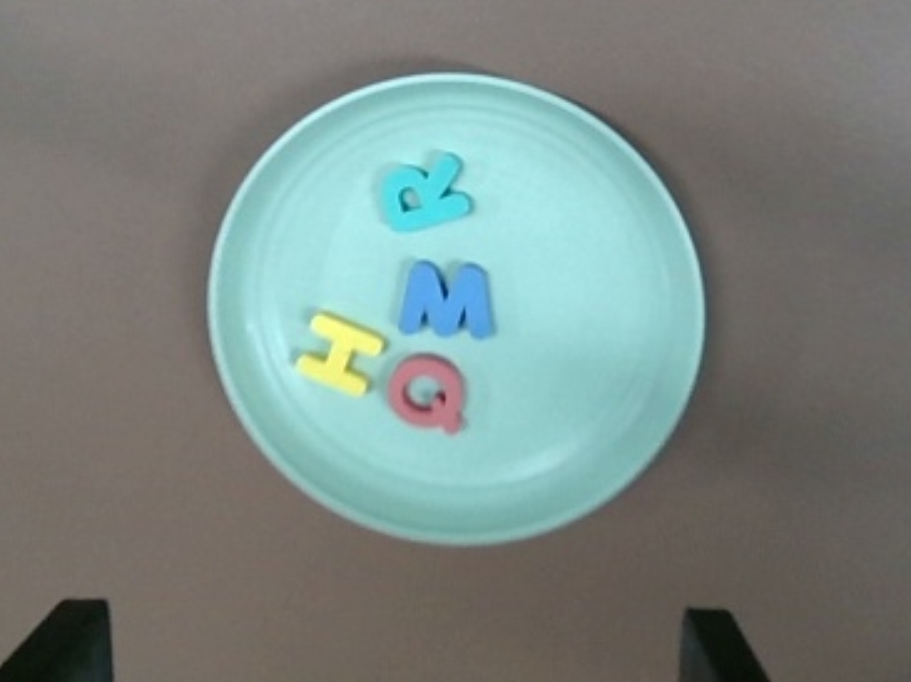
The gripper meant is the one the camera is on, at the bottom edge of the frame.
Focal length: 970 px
* **finger alignment to the mint green plate at (x=581, y=382):** 63 mm right and 1 mm up.
